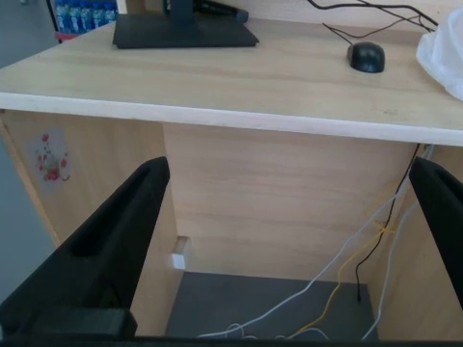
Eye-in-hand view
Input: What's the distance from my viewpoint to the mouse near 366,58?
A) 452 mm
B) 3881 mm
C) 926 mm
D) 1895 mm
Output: A
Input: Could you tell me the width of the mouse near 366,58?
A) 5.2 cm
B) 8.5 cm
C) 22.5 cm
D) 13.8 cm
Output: A
